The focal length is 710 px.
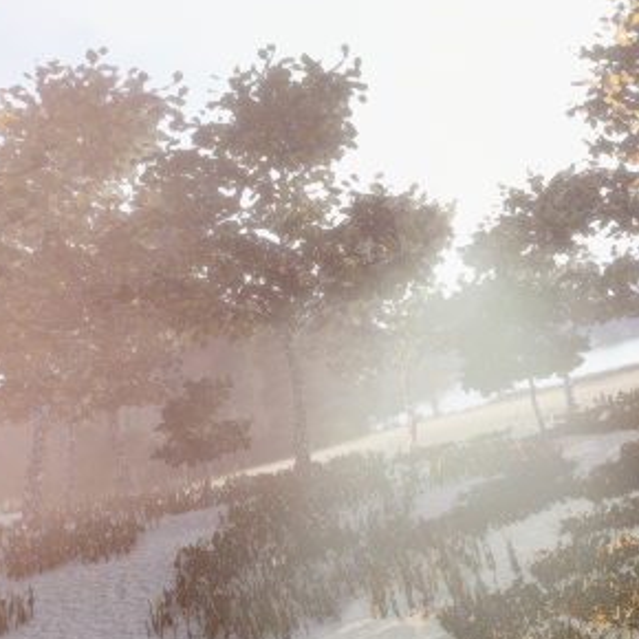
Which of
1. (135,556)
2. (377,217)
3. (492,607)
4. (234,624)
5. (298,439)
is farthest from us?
(298,439)

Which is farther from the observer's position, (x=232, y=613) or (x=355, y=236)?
(x=355, y=236)

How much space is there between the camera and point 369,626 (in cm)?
1739

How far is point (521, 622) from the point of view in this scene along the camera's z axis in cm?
1439

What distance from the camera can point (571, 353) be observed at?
3439cm

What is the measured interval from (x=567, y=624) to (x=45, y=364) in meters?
53.4

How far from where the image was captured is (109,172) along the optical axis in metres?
58.5

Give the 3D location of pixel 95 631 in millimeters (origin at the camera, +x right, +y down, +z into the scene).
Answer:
(-6559, 9564, 25637)

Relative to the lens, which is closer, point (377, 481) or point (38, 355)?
point (377, 481)

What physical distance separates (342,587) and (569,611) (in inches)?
388

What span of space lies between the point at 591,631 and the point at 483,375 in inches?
947

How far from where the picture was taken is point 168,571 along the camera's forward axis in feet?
104

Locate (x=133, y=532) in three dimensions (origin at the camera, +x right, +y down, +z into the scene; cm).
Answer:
(-851, 1013, 3906)

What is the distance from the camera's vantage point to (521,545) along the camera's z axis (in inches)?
782

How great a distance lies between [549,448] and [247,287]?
19.1 metres

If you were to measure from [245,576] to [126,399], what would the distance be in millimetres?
38347

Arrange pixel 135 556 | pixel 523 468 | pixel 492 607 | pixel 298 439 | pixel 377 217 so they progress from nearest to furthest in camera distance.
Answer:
pixel 492 607
pixel 523 468
pixel 135 556
pixel 377 217
pixel 298 439

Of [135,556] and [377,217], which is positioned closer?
[135,556]

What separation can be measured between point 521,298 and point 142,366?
117 feet

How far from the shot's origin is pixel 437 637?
1514cm

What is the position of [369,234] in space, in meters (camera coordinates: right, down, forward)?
(3.41, -5.48, 44.60)

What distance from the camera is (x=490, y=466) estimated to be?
33.3 metres

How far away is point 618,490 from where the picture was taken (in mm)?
21511
